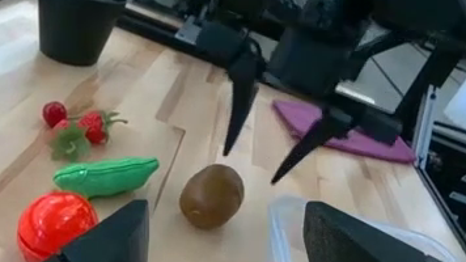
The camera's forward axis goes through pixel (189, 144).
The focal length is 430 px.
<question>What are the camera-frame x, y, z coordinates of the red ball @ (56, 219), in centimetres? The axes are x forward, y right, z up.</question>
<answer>(28.1, -8.8, -4.9)</answer>
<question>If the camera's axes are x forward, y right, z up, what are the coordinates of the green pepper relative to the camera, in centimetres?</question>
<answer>(36.4, -6.9, -2.7)</answer>
